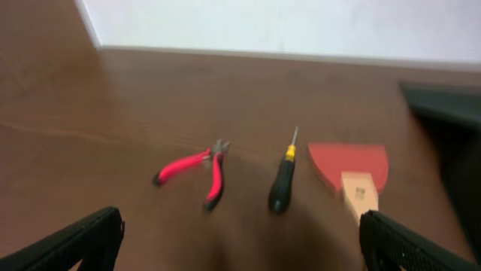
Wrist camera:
What side-to-side motion aligns the claw with the black screwdriver? Use a full sentence. Lining my fingers up with the black screwdriver takes a sideways move of 4.1cm to the right.
How far is the pliers displaced sideways from the gripper fingers? Use a full sentence. The side-to-side move that centers the gripper on the pliers is 4.4cm to the left.
How much approach distance remains between the fingertips and the pliers? Use a full sentence. The fingertips would draw level with the pliers after a forward move of 21.4cm.
The black screwdriver — how far ahead of the fingertips along the approach axis? Use a full sentence. The gripper's remaining advance to be level with the black screwdriver is 13.9cm.
